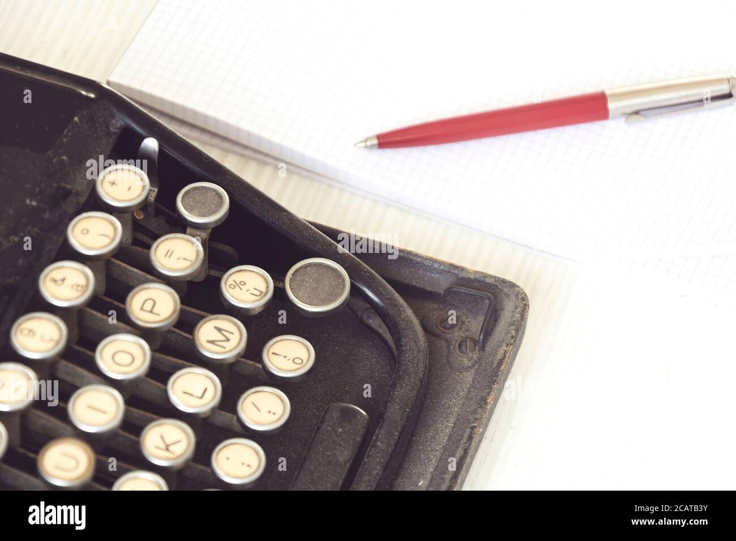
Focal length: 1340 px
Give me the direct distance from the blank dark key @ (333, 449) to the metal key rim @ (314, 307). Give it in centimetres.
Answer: roughly 4.2 cm
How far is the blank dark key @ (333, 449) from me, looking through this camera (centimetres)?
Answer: roughly 37.4 cm
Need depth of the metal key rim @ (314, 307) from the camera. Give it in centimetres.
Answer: roughly 38.7 cm
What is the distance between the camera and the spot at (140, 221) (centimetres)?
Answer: roughly 39.9 cm
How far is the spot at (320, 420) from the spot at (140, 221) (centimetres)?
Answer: roughly 8.1 cm
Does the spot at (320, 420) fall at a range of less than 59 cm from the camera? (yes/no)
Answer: yes
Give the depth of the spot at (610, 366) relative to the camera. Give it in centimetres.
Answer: roughly 43.4 cm
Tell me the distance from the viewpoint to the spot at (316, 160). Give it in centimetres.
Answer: roughly 45.8 cm
